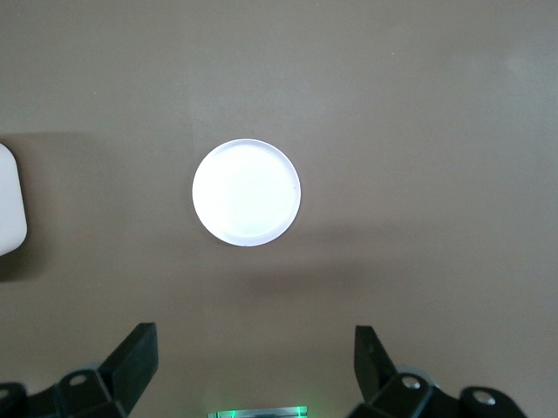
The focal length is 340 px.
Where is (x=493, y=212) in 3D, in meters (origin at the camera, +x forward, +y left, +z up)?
(0.608, -0.386, -0.003)

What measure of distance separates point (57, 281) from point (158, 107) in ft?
1.216

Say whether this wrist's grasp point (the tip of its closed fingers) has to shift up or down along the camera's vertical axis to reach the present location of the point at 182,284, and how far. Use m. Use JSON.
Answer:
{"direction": "down", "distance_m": 0.077}

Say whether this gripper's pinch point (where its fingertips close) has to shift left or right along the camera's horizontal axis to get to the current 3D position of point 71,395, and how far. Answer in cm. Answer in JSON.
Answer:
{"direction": "left", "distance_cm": 5.1}

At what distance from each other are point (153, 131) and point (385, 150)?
0.403 metres

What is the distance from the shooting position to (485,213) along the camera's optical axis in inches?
23.95

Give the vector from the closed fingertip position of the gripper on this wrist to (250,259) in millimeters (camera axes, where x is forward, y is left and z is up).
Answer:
(451, 45, -31)

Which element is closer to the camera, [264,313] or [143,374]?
[143,374]

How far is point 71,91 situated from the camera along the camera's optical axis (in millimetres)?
566

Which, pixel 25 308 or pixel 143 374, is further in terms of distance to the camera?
pixel 25 308

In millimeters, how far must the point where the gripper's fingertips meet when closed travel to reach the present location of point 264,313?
486

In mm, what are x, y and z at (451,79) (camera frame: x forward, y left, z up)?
(571, -290, 224)

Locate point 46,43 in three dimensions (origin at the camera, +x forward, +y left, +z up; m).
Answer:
(0.553, 0.388, 0.277)

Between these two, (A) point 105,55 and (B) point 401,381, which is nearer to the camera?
(B) point 401,381

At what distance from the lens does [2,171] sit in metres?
0.534

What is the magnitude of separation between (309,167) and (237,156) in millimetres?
127

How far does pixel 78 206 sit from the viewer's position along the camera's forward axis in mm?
596

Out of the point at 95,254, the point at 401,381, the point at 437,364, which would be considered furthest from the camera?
the point at 437,364

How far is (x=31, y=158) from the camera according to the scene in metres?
0.582

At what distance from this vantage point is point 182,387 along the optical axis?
2.137 feet

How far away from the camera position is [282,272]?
619 mm

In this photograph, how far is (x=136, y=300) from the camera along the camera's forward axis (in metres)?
0.625

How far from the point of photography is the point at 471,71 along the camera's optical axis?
57.0cm

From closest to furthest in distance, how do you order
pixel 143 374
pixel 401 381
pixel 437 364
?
pixel 401 381, pixel 143 374, pixel 437 364

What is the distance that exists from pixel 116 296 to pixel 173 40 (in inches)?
18.32

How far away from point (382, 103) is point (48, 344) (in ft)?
2.485

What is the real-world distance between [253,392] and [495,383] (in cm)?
47.9
